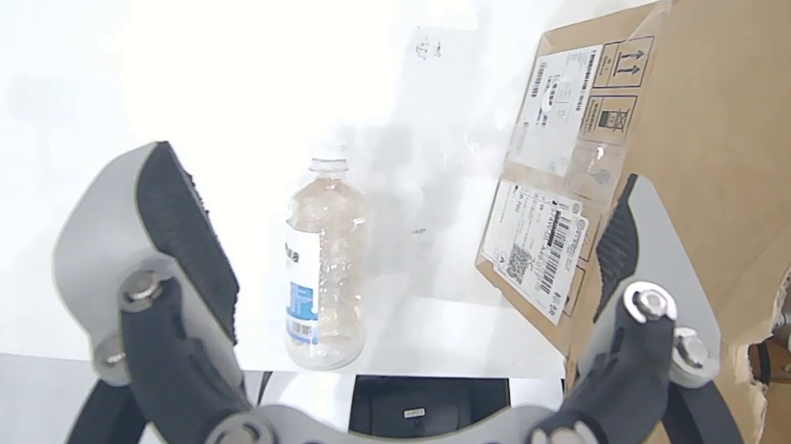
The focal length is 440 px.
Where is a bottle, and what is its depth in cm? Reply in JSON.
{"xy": [327, 211], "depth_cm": 32.5}
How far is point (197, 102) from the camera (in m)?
0.356
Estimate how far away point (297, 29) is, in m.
0.366
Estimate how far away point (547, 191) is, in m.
0.322
